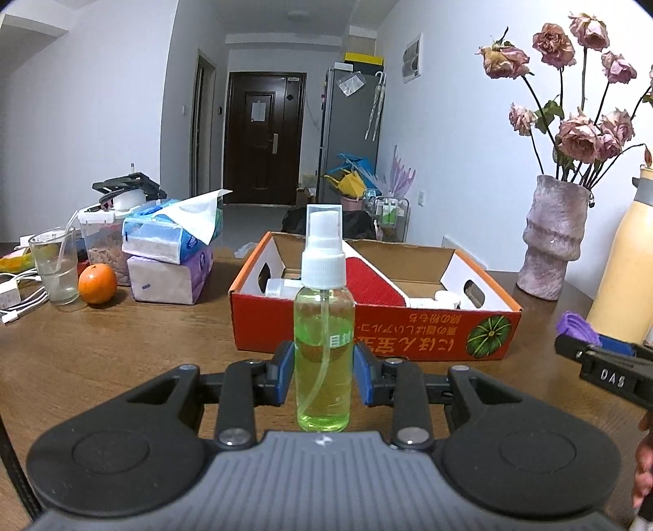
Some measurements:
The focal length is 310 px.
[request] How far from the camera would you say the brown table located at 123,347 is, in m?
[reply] About 0.287 m.
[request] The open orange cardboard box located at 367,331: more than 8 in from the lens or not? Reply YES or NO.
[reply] YES.
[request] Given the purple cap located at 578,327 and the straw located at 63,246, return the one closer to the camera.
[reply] The purple cap.
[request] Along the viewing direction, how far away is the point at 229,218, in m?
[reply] About 3.715 m.
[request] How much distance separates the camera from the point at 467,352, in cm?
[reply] About 31.7 cm.
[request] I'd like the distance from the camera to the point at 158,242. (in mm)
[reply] About 352 mm.
